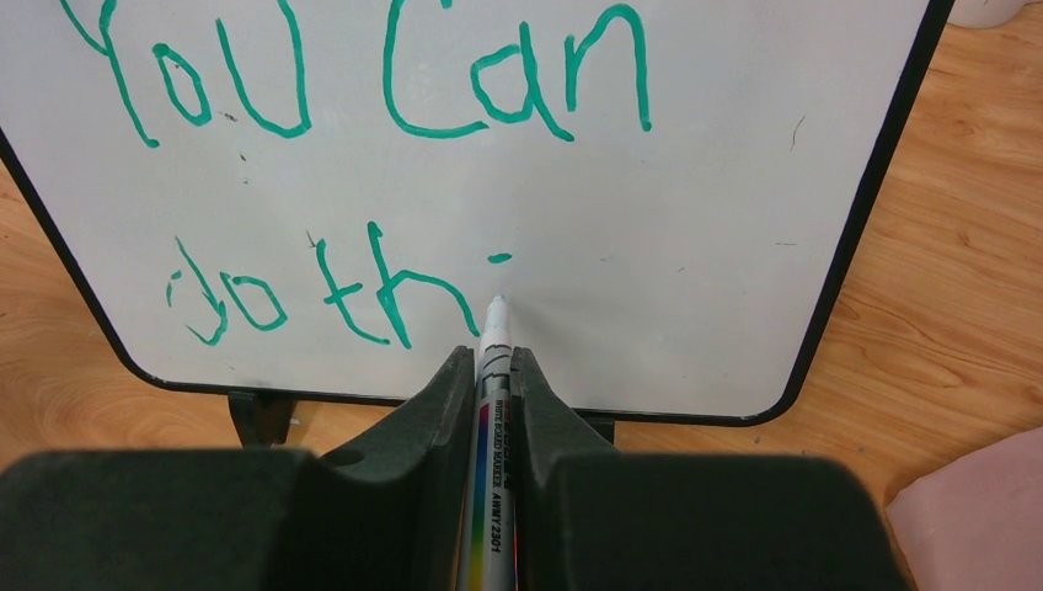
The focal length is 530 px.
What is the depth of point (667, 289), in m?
0.209
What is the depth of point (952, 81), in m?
0.319
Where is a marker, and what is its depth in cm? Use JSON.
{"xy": [483, 554], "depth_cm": 8.8}
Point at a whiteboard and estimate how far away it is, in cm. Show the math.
Position in the image: (316, 169)
Edges: (36, 211), (867, 211)
Size in the image = 867 - 36 = 831 px
Actual size: about 32.3 cm
Distance from the camera = focal length * actual size / size in the image = 530 * 32.3 / 831 = 20.6 cm
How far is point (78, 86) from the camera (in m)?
0.185
